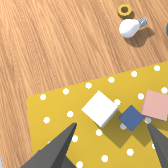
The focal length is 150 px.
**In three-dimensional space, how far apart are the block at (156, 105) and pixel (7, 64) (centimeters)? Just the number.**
30.0

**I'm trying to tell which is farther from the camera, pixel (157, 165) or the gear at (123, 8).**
gear at (123, 8)

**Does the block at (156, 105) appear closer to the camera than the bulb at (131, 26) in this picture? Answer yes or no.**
Yes

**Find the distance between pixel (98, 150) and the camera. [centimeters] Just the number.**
25.9

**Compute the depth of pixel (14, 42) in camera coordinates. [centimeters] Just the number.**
35.8

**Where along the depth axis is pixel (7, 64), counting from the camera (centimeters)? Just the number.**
34.8

